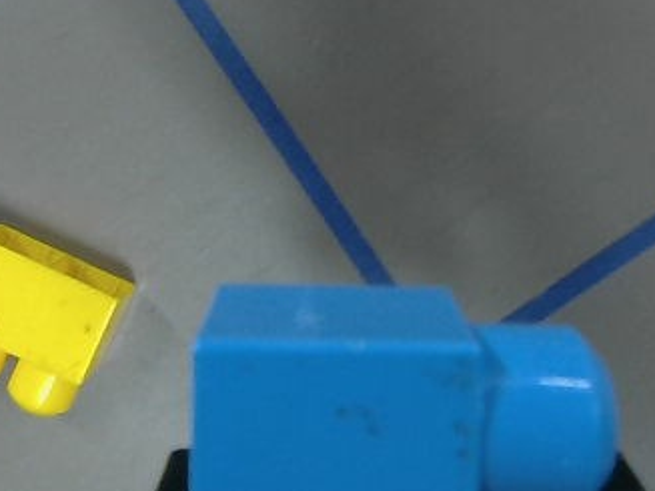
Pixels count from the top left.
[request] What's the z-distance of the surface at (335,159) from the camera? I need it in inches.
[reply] 15.0 inches
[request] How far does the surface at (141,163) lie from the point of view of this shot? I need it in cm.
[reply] 38.1 centimetres
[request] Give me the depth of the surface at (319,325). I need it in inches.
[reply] 4.9 inches
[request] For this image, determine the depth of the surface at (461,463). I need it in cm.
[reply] 12.2 centimetres
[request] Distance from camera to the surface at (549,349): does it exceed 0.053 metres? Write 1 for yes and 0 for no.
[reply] 1
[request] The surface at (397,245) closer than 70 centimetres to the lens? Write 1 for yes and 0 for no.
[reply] 1
